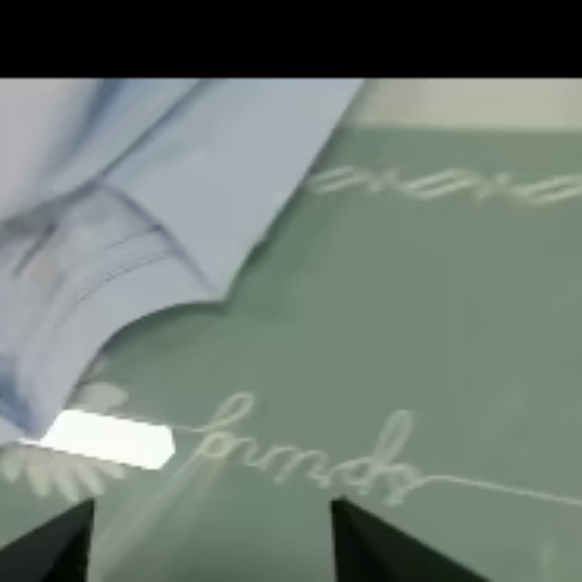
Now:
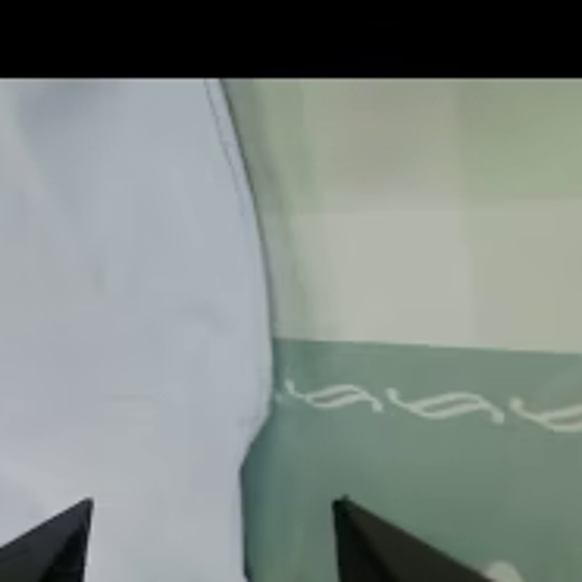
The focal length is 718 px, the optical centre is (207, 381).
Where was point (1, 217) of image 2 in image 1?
out of view
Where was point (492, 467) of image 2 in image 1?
out of view
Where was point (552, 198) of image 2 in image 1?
out of view
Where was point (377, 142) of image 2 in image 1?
out of view
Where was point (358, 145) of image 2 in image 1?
out of view
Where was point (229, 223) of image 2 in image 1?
out of view
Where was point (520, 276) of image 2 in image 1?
out of view
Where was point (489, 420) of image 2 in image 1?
out of view
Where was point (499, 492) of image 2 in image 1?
out of view
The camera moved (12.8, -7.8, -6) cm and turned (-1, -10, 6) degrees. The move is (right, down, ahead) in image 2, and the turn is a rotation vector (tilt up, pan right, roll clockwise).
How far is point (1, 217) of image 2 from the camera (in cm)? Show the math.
In image 1: out of view, so can't triangulate
Depth by eye ≈ 26.3 cm
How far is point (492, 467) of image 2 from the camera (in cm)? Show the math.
In image 1: out of view, so can't triangulate
Depth by eye ≈ 20.7 cm
